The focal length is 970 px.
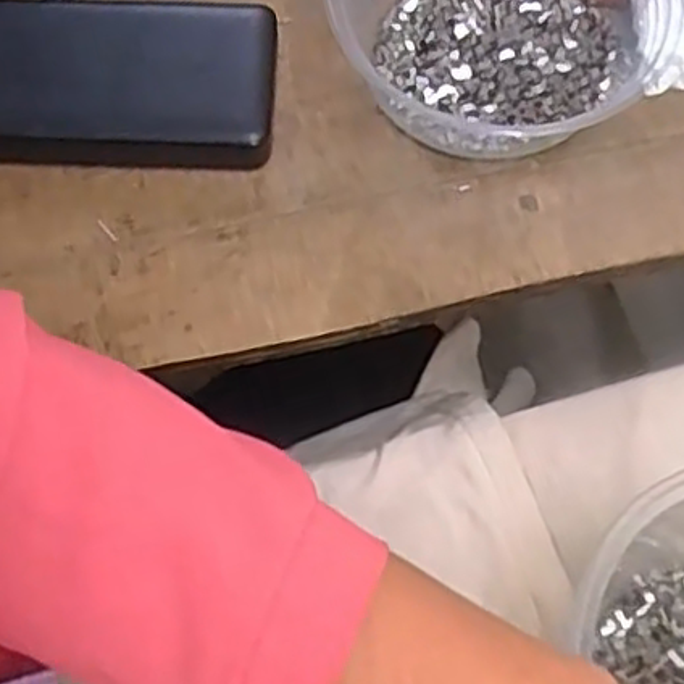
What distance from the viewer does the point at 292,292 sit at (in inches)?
15.10

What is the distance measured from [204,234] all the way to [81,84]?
0.272ft

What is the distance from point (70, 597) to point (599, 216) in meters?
0.261

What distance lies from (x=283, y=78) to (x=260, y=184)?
0.192 feet

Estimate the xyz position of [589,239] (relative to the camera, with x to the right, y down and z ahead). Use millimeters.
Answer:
(98, -42, 394)

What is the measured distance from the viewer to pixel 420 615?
0.783 ft

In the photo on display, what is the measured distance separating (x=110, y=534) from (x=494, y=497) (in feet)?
0.623

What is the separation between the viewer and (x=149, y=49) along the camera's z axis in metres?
0.399

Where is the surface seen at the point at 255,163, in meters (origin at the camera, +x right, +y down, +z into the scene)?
(-0.036, -0.075, 0.401)

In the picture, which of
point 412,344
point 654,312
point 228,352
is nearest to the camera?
point 228,352

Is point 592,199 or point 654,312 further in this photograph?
point 654,312

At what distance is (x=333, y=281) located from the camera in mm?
386

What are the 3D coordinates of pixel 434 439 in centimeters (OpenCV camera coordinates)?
(3.6, 3.8, 40.3)

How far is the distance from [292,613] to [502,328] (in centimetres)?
35.3

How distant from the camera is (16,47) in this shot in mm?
396

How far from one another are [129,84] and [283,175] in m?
0.075

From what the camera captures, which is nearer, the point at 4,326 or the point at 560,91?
the point at 4,326

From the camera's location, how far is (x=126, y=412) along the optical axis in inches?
10.15

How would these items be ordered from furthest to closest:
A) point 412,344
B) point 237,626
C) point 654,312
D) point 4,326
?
point 654,312
point 412,344
point 4,326
point 237,626

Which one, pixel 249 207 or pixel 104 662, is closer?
pixel 104 662

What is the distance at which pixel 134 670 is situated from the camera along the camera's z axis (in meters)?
0.240

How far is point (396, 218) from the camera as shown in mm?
399

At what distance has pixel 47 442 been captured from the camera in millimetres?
240
